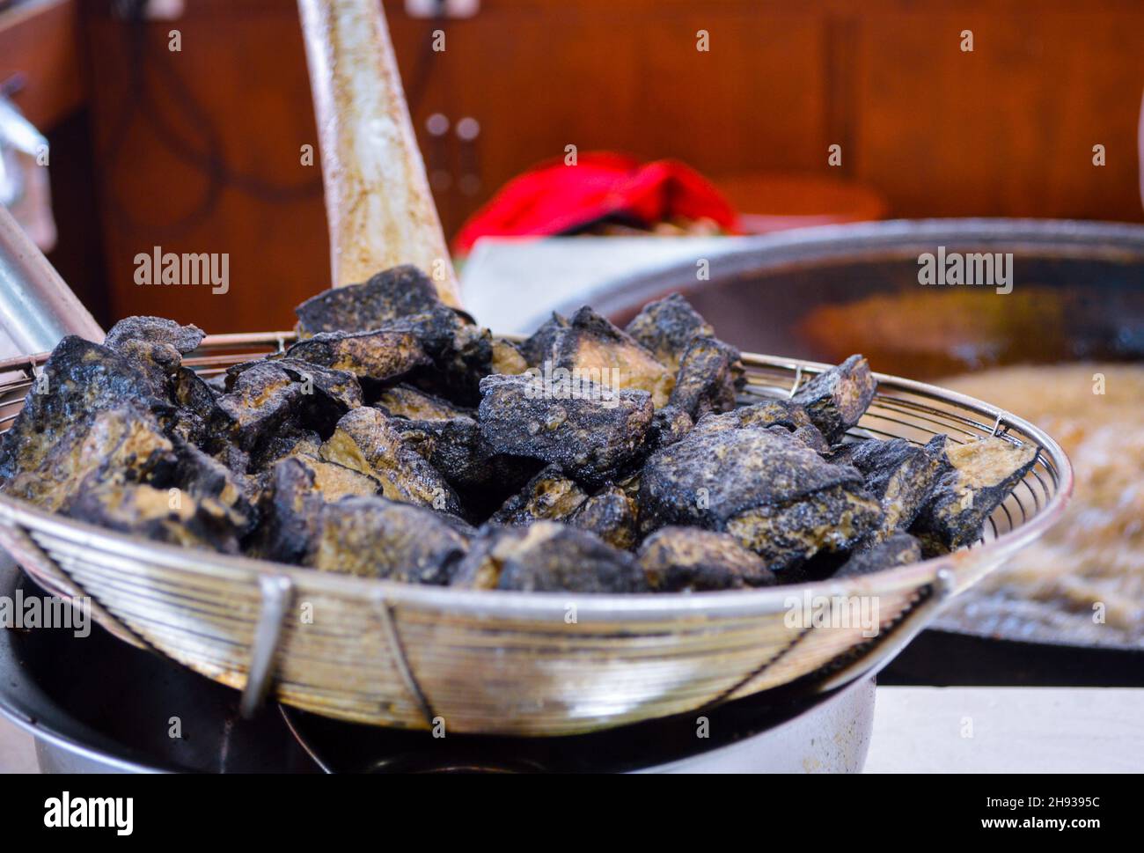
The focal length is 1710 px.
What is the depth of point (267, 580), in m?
0.37
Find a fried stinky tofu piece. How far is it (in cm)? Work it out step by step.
Location: (759, 495)
Edges: (641, 472), (880, 518)
Size in the image = √((880 - 641)² + (518 - 472)²) = 243 px
Actual size ≈ 6.3 cm
Depth = focal length × actual size / size in the image = 1710 × 6.3 / 243 = 44.3 cm
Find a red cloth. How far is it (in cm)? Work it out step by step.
Location: (595, 198)
Edges: (465, 224), (712, 187)
Size in the image = √((712 - 465)² + (224 - 187)²) = 250 px
Actual size ≈ 17.1 cm
Depth = focal length × actual size / size in the image = 1710 × 17.1 / 250 = 117.0 cm
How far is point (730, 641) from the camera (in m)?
0.39
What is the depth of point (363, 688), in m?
0.41
